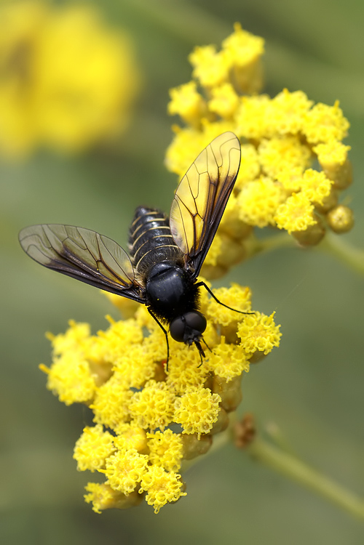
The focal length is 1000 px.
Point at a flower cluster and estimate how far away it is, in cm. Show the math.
Pixel: (268, 150)
Edges: (207, 46), (312, 244)
Apparent span = sqrt((312 - 207)**2 + (244 - 46)**2) = 224 px
Actual span ~ 1.8 cm
Depth = focal length * actual span / apparent span = 1000 * 1.8 / 224 = 8.0 cm
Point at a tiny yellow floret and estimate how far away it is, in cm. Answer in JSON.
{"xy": [161, 487], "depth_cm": 6.9}
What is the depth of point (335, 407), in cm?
9.9
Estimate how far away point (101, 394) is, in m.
0.075
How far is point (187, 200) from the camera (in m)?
0.075
